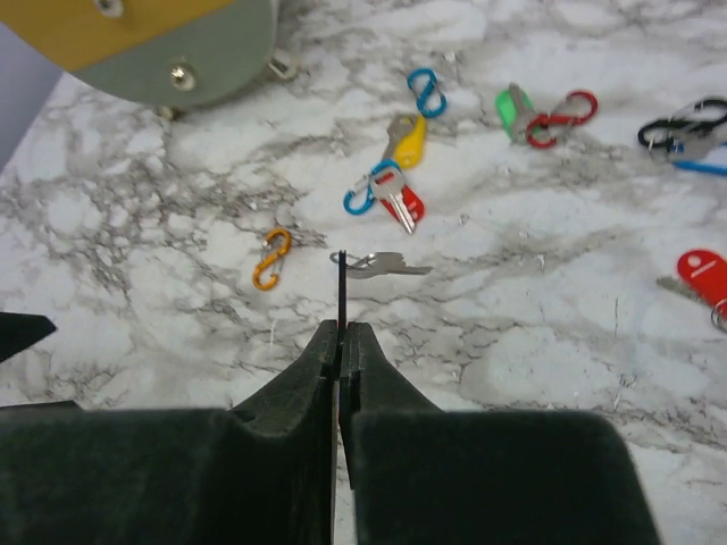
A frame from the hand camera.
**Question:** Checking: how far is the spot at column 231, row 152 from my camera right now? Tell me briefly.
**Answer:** Roughly 42.6 centimeters from the viewpoint.

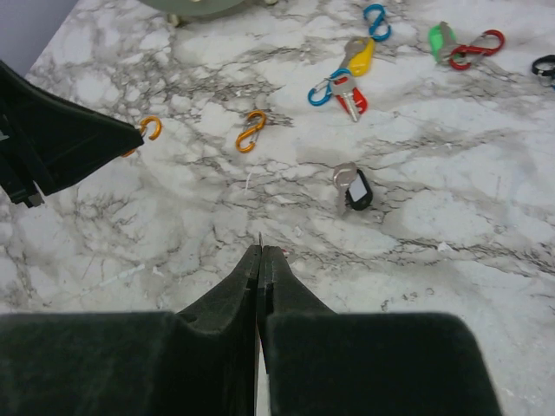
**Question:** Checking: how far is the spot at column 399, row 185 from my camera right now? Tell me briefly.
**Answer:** Roughly 29.9 centimeters from the viewpoint.

